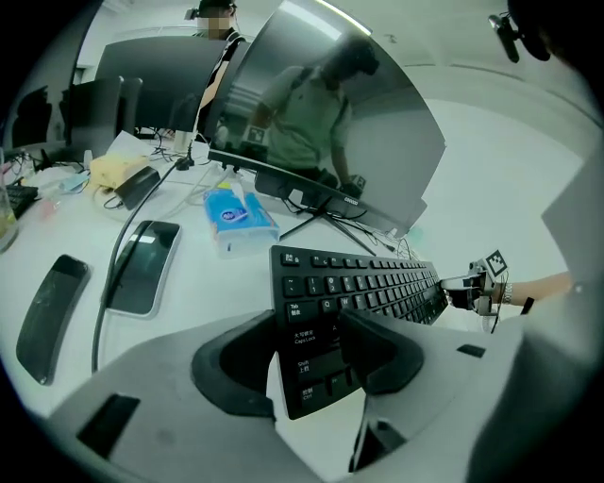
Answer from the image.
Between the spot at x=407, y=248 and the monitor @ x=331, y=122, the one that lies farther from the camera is the spot at x=407, y=248.
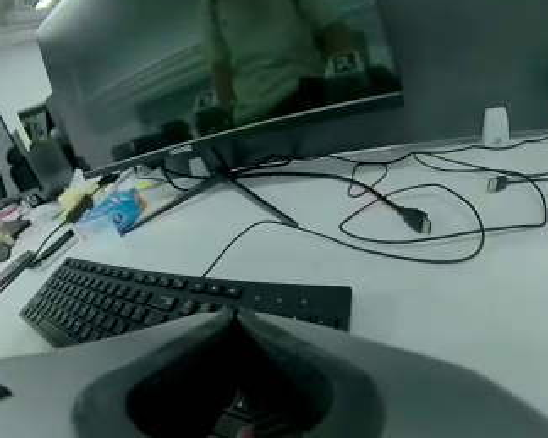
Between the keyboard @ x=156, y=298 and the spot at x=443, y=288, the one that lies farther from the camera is the keyboard @ x=156, y=298.
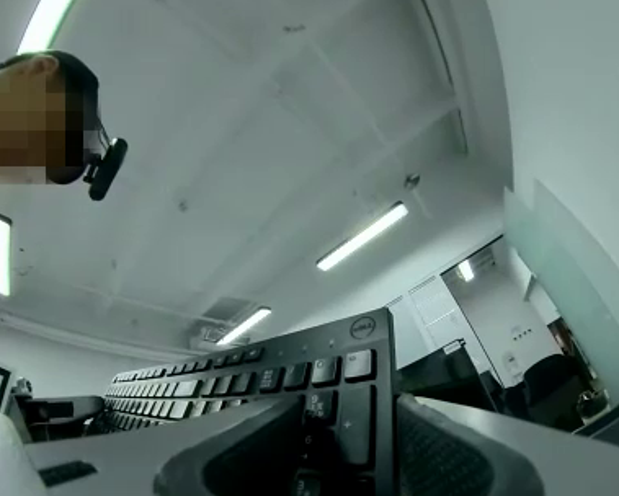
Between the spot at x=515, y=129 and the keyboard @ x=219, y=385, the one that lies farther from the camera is the spot at x=515, y=129.
